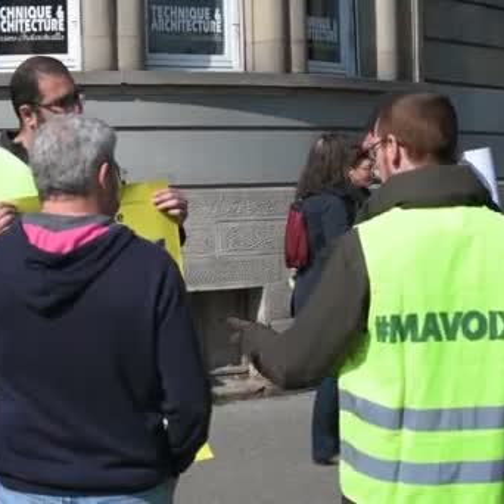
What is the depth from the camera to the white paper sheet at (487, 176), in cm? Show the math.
Edge pixels: (487, 146), (497, 205)
True span across the view ≈ 32.5 cm
Apparent span = √((497 − 487)² + (205 − 146)²) = 60 px
Focal length ≈ 1220 px
Depth = focal length × true span ÷ apparent span = 1220 × 32.5 ÷ 60 = 660.8 cm
